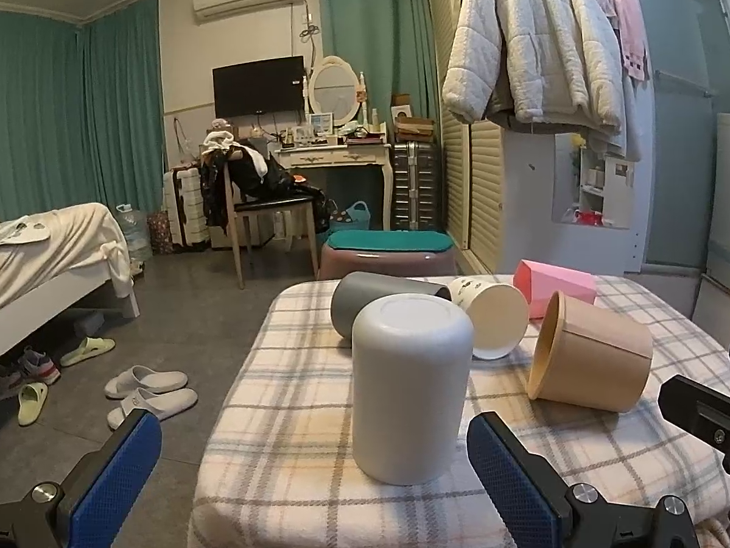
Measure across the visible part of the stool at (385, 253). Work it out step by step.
Physical size ≈ 31.2 cm
Edge pixels: (321, 255), (453, 251)
Apparent size = √((453 - 321)² + (255 - 251)²) = 132 px
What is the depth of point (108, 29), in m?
2.460
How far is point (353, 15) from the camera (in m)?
2.181
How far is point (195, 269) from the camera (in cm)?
239.0
